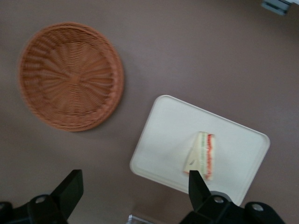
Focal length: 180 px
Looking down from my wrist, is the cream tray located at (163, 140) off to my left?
no
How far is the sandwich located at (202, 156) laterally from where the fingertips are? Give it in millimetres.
right 174 mm
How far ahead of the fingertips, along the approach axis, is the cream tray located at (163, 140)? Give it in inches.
15.2 in
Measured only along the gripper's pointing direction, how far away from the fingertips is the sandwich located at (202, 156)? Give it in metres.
0.382 m
